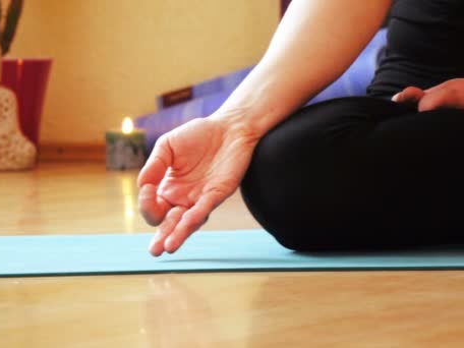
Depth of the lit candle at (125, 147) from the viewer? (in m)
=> 3.31 m
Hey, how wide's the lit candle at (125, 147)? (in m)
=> 0.07 m
